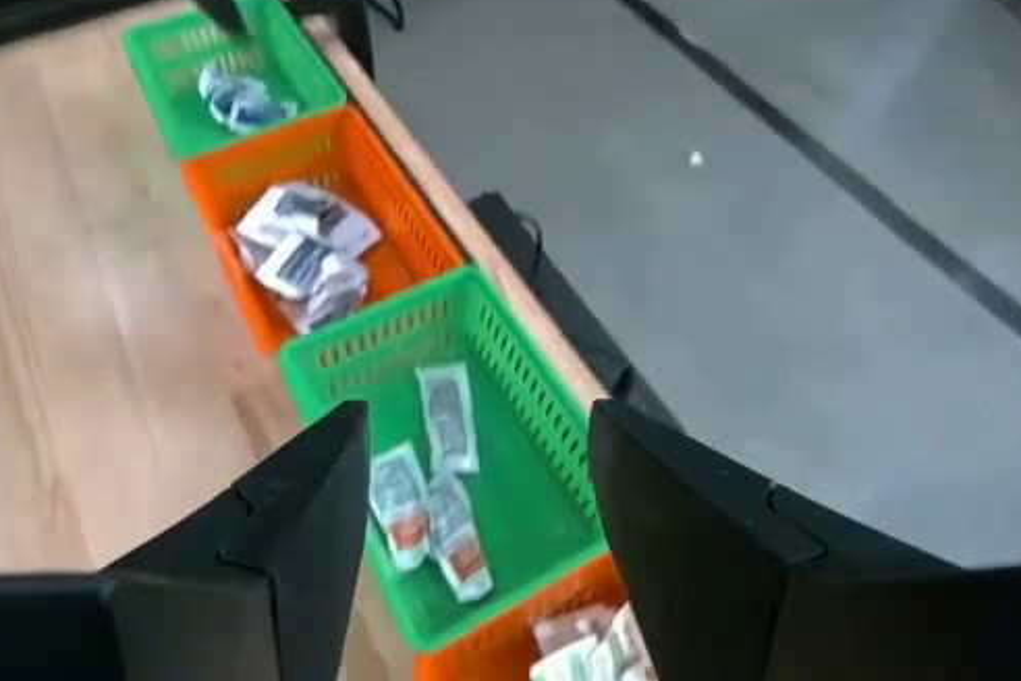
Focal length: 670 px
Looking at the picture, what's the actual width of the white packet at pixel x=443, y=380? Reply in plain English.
I'd put it at 0.026 m.
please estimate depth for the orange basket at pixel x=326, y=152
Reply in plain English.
Approximately 0.437 m.
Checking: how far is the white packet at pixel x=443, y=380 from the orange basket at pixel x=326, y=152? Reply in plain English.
That's roughly 0.173 m.
